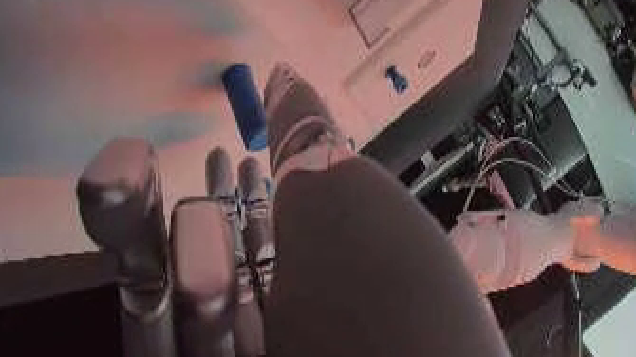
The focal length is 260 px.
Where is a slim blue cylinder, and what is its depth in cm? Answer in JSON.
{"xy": [240, 86], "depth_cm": 12.3}
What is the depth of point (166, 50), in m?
0.099
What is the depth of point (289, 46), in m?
0.145
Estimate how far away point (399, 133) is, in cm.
41.5
